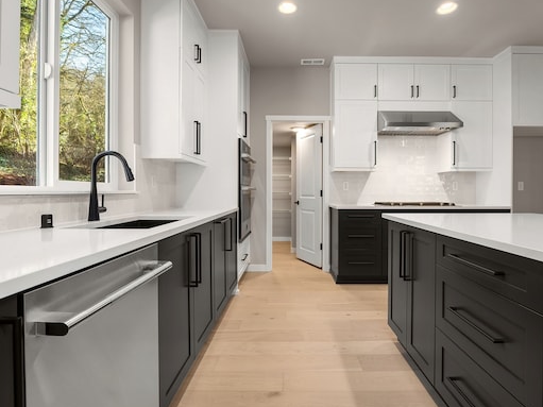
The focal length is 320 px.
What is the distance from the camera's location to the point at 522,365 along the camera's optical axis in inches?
37.6

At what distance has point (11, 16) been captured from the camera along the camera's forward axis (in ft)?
3.36

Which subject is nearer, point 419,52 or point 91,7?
point 91,7

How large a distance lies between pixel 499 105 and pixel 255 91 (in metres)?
3.11

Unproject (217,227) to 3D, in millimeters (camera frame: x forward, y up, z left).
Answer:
(2493, -183, 403)

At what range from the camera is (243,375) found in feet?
6.27

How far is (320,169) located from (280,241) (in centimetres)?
295

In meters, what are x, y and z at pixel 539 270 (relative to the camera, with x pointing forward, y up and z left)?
(0.88, -0.19, -0.76)

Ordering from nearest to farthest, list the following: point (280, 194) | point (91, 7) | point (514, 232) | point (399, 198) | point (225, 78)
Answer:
point (514, 232), point (91, 7), point (225, 78), point (399, 198), point (280, 194)

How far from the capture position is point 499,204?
383cm

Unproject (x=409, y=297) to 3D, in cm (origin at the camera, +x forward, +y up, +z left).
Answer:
(188, -55, -82)

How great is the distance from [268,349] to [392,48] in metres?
3.55

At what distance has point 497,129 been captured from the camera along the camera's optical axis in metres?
3.86

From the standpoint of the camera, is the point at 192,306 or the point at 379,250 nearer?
the point at 192,306

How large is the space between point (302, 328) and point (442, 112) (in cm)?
317

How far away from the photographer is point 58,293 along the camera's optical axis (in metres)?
0.76

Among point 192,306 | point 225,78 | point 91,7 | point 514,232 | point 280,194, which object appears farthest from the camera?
point 280,194

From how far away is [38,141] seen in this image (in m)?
1.76

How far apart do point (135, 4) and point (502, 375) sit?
323 cm

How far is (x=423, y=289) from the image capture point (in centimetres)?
168

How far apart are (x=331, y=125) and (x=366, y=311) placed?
2499 millimetres

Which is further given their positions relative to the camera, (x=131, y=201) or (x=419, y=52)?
(x=419, y=52)

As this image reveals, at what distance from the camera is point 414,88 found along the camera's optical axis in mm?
3953
